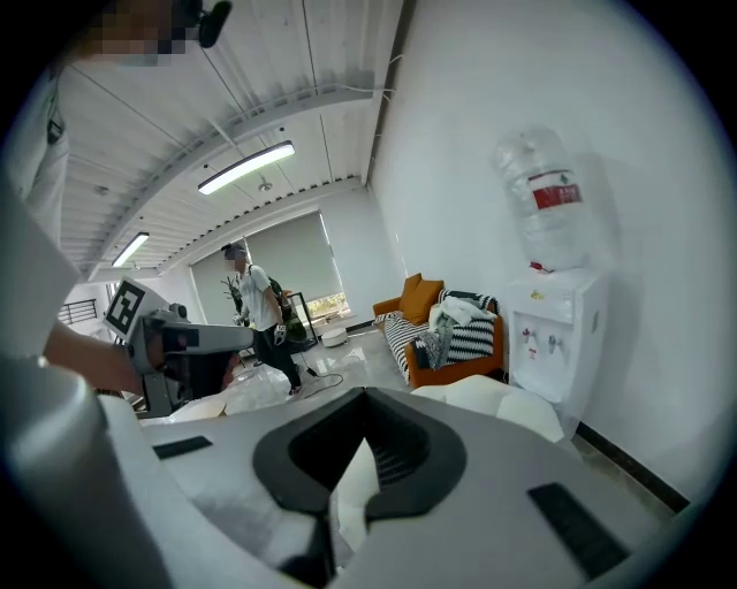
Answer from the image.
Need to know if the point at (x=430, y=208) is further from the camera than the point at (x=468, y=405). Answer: yep
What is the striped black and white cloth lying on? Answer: The orange sofa
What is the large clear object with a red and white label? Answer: A water bottle
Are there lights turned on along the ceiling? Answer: Yes, they are on
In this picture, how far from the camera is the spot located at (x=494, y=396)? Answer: ~0.49m
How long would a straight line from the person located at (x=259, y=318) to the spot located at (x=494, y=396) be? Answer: ~1.80m
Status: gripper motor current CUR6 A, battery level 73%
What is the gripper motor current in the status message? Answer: The gripper motor current is CUR6 A.
